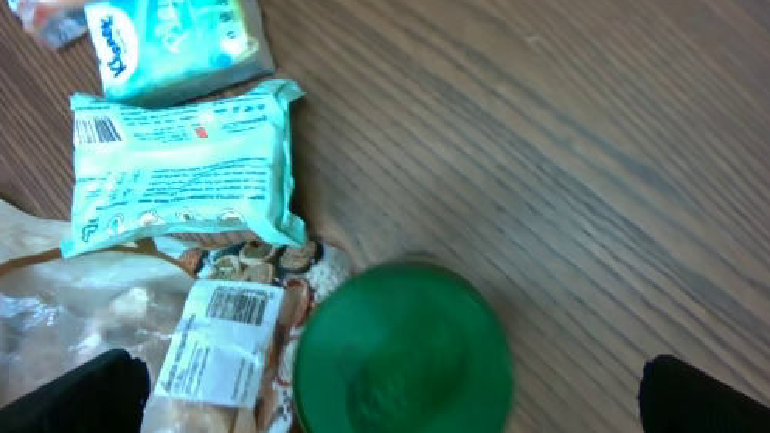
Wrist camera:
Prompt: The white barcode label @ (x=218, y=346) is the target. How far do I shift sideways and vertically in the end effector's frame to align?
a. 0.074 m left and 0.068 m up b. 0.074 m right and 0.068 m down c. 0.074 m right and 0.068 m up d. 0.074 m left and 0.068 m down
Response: d. 0.074 m left and 0.068 m down

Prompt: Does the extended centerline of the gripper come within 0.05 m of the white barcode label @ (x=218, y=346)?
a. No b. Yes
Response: a. No

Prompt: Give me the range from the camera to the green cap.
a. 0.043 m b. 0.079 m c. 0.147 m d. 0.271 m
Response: c. 0.147 m

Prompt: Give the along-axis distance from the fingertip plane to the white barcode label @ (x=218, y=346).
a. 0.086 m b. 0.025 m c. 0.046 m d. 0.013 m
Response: a. 0.086 m

